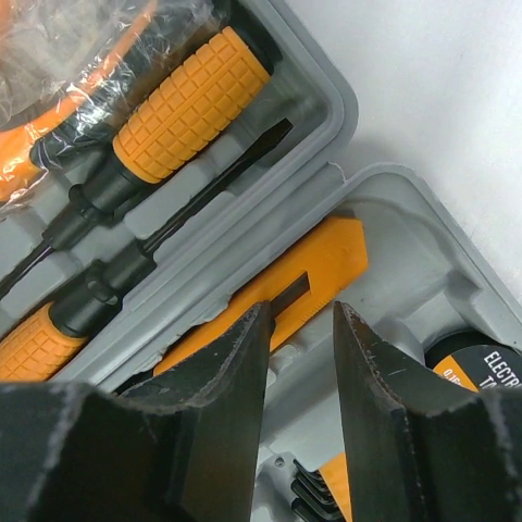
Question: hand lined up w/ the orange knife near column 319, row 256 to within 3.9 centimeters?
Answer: yes

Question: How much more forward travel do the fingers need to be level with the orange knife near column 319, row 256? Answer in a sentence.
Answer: Looking down the gripper's axis, the fingertips are behind the orange knife near column 319, row 256 by 13 millimeters.

